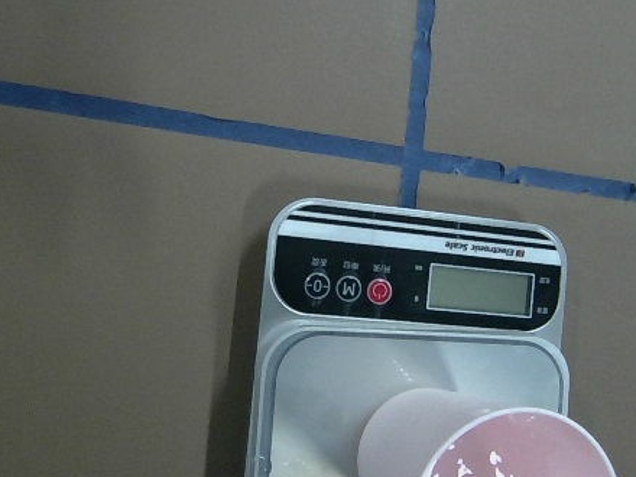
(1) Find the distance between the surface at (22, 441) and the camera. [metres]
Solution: 0.294 metres
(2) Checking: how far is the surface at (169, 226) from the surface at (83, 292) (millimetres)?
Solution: 48 millimetres
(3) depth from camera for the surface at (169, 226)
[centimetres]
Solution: 30.7 centimetres
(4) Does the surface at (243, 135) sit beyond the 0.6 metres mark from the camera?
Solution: no
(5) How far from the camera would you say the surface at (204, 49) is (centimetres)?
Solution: 31.1 centimetres
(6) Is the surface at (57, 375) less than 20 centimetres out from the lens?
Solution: no
